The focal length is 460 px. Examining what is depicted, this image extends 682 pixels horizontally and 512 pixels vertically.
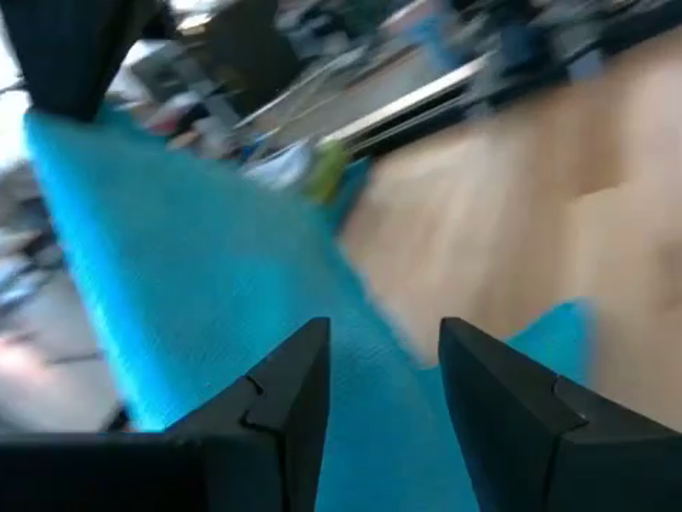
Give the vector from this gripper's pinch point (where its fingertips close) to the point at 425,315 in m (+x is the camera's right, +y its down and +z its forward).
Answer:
(0.044, 0.019, 0.198)

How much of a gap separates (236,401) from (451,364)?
4.8 cm

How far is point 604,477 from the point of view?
4.9 cm

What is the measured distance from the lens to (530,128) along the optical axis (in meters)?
0.409

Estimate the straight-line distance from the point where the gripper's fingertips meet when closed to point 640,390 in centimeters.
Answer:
13.9

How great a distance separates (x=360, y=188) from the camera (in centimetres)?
54.5

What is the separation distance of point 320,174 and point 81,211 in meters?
0.383

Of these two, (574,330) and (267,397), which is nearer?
(267,397)

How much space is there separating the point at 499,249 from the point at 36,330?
12.450ft

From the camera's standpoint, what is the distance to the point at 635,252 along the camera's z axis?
0.238m

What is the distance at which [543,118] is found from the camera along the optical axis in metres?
0.408

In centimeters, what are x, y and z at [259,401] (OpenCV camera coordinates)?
(-1.2, 2.1, 6.5)

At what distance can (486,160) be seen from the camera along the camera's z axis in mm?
415

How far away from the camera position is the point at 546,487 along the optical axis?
0.061 m

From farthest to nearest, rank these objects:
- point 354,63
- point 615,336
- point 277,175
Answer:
point 354,63, point 277,175, point 615,336

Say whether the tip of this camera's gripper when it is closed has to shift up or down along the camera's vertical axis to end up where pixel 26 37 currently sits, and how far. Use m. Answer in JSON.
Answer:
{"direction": "up", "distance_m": 0.078}

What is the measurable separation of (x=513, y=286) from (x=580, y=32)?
294mm

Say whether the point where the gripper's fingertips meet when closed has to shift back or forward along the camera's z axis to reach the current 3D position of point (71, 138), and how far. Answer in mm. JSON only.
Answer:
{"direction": "forward", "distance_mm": 23}

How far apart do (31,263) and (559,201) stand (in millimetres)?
3935

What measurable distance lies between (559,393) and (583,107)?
0.384m

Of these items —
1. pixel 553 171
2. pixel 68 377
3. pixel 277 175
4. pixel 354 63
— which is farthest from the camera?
pixel 354 63

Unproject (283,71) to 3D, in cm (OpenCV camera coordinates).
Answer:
(-48.8, -156.2, 392.3)

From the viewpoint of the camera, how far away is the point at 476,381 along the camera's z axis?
8.3cm

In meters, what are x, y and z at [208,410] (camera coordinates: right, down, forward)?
(-0.018, 0.021, 0.064)

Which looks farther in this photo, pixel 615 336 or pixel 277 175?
pixel 277 175

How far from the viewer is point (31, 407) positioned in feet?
9.949

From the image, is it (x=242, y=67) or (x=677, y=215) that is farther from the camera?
(x=242, y=67)
